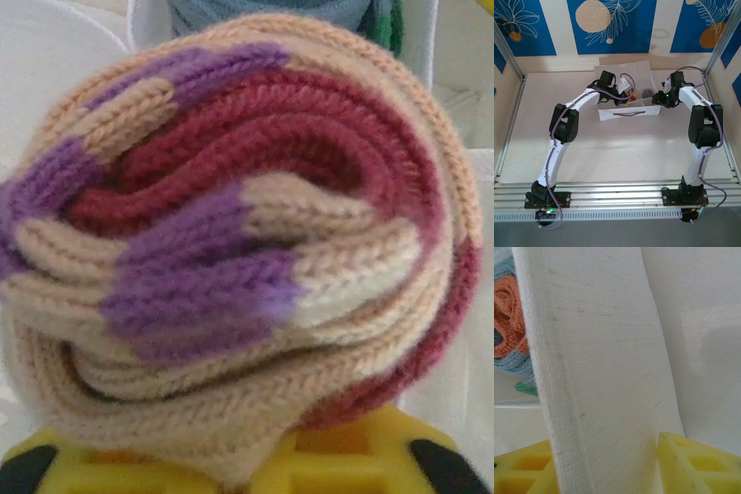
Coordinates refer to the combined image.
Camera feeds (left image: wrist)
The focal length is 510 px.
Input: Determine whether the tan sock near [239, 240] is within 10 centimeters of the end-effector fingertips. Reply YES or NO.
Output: YES.
